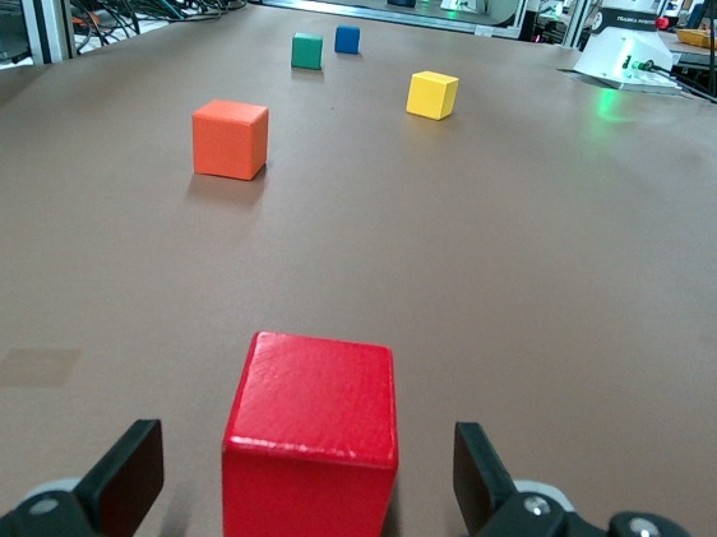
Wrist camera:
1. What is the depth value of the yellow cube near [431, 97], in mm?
Estimated at 635 mm.
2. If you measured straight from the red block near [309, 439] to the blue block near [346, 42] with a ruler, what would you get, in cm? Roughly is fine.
About 103 cm apart.
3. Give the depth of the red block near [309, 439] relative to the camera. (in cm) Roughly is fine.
Roughly 14 cm.
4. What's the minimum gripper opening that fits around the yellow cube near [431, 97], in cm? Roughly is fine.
I'd say 6 cm.
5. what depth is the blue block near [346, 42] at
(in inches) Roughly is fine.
Looks like 41 in.
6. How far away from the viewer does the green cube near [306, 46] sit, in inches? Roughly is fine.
I'd say 32 in.
